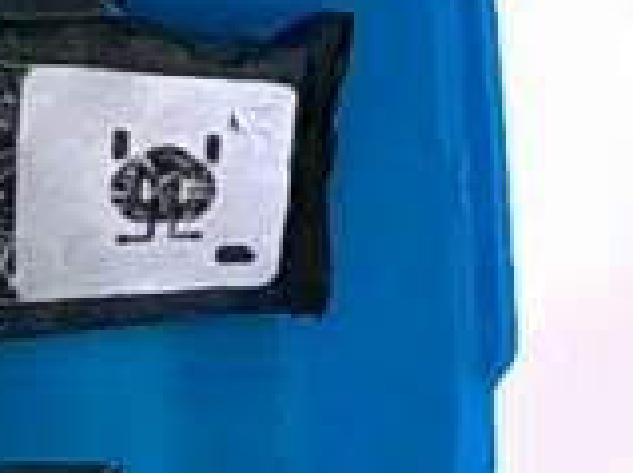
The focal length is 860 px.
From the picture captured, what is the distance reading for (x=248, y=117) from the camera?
0.22 metres

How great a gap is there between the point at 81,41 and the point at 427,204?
9.4 cm

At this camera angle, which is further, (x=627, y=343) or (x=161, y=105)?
(x=627, y=343)

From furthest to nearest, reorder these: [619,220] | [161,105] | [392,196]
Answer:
[619,220] > [392,196] > [161,105]

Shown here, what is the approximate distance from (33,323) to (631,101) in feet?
0.87

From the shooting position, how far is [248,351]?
266 mm

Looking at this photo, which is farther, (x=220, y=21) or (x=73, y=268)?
(x=220, y=21)

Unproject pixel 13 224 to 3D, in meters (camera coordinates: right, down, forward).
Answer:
(-0.067, -0.003, 0.203)

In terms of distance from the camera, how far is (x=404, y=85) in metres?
0.23

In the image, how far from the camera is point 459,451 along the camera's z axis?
0.742 ft

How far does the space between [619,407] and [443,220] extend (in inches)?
7.01

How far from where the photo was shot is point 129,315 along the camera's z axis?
22.5cm

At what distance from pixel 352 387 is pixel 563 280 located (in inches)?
4.97

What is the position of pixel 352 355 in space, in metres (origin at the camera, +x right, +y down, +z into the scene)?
(0.011, 0.035, 0.252)

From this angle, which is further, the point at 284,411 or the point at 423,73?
the point at 284,411

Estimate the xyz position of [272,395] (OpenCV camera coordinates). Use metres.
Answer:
(-0.012, 0.049, 0.268)

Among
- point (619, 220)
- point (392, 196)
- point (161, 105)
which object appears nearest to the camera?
point (161, 105)

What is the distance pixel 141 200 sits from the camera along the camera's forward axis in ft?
0.70

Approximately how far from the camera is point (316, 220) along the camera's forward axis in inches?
9.63

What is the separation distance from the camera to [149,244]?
21.9 cm

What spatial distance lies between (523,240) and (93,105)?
0.18 m

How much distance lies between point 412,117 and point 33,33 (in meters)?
0.10

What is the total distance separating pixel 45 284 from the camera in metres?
0.21
